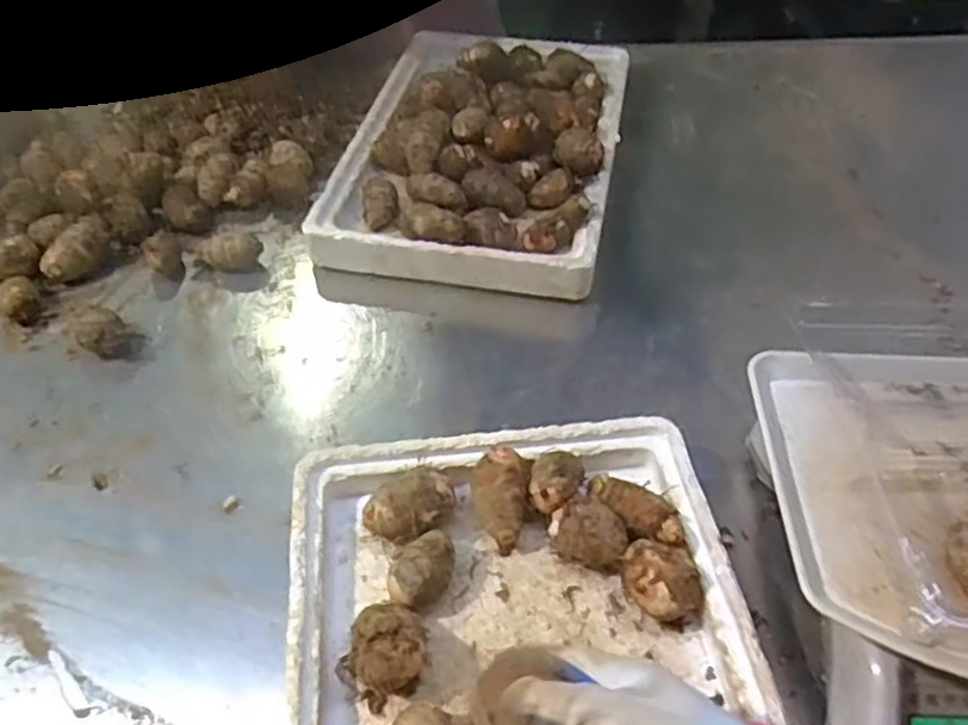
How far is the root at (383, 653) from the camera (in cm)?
48.3
